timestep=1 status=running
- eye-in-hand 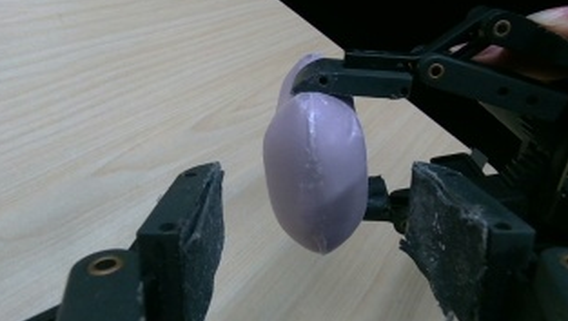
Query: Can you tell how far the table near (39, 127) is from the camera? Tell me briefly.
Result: Estimated at 0.270 metres.
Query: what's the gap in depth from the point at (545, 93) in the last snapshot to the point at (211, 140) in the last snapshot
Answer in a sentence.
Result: The gap is 0.198 metres.
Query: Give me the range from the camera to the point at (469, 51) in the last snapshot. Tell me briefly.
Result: Somewhere near 0.130 metres.
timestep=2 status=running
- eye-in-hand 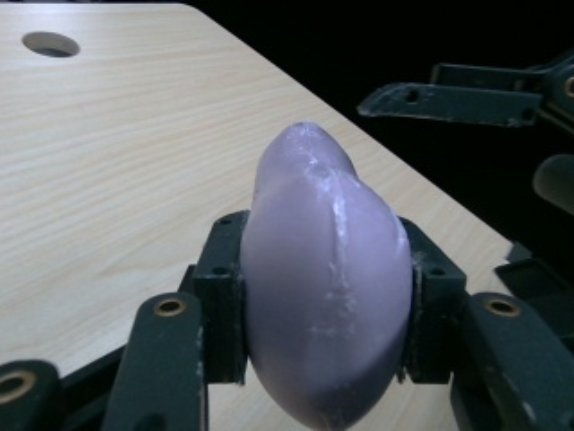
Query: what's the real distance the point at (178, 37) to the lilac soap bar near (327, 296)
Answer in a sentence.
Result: My estimate is 0.533 metres.
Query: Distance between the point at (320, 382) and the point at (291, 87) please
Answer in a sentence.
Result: That's roughly 0.499 metres.
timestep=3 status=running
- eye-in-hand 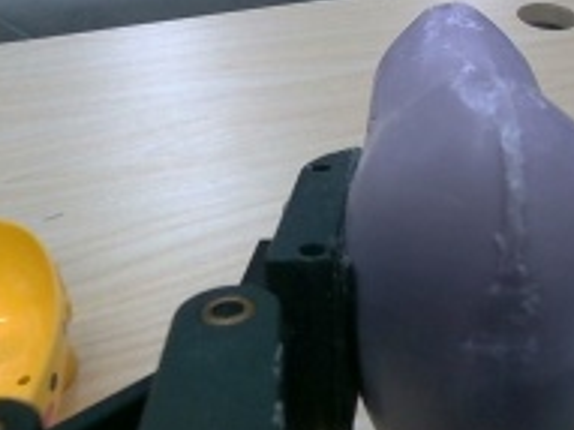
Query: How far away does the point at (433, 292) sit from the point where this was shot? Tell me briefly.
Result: About 0.067 metres.
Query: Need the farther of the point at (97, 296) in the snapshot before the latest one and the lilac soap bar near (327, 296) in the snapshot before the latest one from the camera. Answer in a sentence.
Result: It's the point at (97, 296) in the snapshot before the latest one.
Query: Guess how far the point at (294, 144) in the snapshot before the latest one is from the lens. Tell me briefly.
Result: About 0.094 metres from the camera.
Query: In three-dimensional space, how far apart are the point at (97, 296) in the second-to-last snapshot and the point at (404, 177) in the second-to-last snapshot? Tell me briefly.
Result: Roughly 0.354 metres.
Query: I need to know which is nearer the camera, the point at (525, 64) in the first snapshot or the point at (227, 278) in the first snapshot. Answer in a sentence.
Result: That's the point at (525, 64) in the first snapshot.
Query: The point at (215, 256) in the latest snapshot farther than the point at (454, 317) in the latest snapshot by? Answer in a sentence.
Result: The gap is 0.260 metres.
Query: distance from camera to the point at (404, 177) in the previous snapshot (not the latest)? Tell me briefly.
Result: About 0.459 metres.
